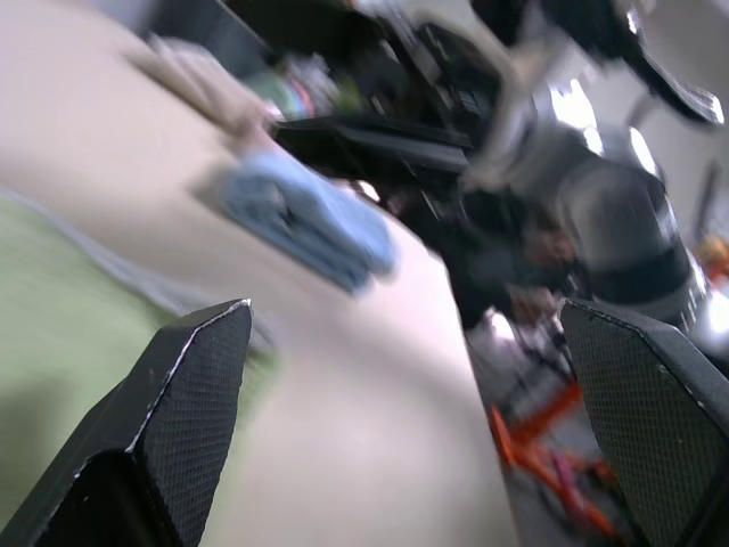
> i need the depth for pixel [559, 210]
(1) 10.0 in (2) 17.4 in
1
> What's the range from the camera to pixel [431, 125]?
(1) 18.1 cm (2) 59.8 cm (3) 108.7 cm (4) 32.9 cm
1
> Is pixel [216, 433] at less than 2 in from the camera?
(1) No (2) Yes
1
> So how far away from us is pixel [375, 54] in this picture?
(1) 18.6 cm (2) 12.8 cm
1
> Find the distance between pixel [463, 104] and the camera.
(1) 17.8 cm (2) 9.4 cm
1
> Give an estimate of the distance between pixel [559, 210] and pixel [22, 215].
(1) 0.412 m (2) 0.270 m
2
